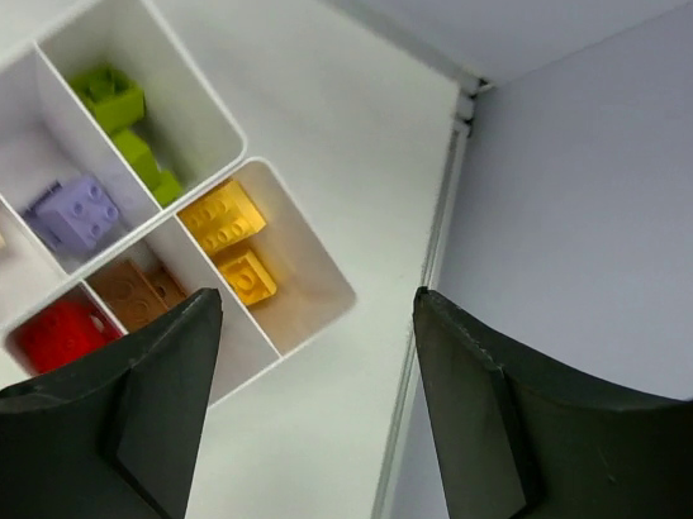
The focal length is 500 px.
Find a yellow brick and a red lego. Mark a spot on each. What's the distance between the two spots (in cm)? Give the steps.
Yellow brick: at (245, 272), depth ≈ 31.4 cm
Red lego: at (70, 329), depth ≈ 27.3 cm
Offset across the image ≈ 9.5 cm
Depth offset = 31.4 - 27.3 = 4.1 cm
Distance = sqrt(offset across the image^2 + depth offset^2) = sqrt(9.5^2 + 4.1^2) = 10.3 cm
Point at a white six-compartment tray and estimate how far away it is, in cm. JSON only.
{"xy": [19, 131], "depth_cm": 30.0}
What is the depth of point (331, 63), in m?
0.42
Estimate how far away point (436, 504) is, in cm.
40.7
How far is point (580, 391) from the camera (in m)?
0.07
